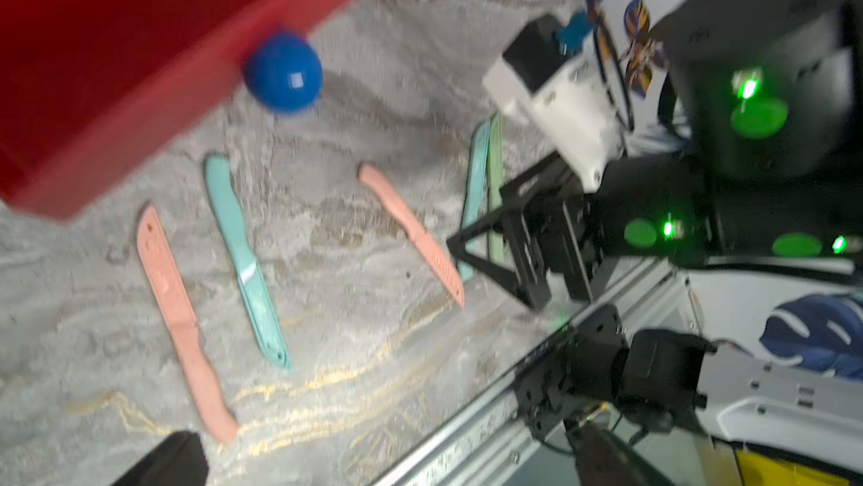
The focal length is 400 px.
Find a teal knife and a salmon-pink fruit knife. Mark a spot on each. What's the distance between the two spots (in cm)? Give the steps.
Teal knife: pixel (224, 202), depth ~ 31.5 cm
Salmon-pink fruit knife: pixel (156, 254), depth ~ 29.1 cm
Offset across the image ~ 5.3 cm
Depth offset = 31.5 - 29.1 = 2.4 cm
Total distance = sqrt(offset across the image**2 + depth offset**2) = sqrt(5.3**2 + 2.4**2) = 5.8 cm
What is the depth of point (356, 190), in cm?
37.5
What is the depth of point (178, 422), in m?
0.291
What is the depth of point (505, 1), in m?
0.495
